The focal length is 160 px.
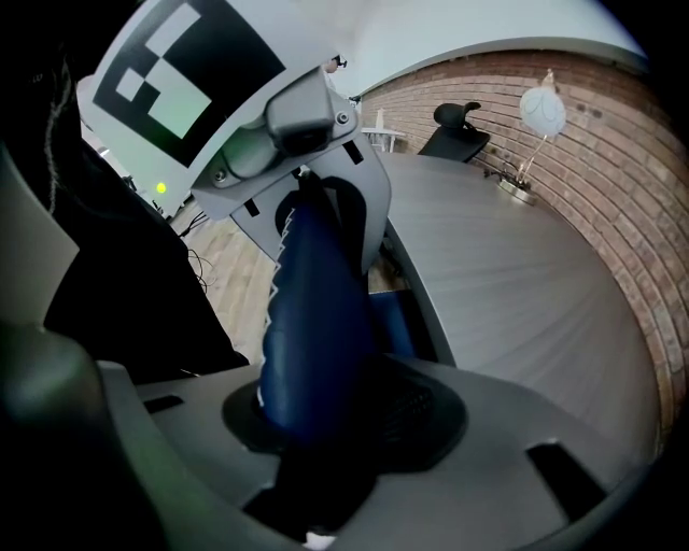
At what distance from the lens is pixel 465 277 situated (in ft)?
0.45

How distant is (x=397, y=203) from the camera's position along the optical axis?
0.23 meters

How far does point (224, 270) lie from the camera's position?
112.3 centimetres

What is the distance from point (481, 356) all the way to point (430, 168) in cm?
48.5

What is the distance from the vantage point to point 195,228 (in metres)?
1.57

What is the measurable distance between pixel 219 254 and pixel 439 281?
1661mm

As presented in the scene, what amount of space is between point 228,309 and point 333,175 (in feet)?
3.78

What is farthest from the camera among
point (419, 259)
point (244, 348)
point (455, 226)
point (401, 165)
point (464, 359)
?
point (244, 348)

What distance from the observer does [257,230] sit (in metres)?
0.10

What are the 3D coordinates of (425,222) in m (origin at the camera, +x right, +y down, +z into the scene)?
(0.107, -0.066, 0.197)

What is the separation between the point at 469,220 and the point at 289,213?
25.6 centimetres

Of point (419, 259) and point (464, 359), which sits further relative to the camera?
point (419, 259)

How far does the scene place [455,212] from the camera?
21.9 centimetres

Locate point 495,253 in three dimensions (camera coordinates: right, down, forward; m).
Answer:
(0.191, -0.023, 0.161)

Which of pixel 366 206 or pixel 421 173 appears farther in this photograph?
pixel 421 173

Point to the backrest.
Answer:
(322, 269)

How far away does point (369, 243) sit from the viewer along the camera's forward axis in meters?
0.12

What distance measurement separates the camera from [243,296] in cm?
98.0
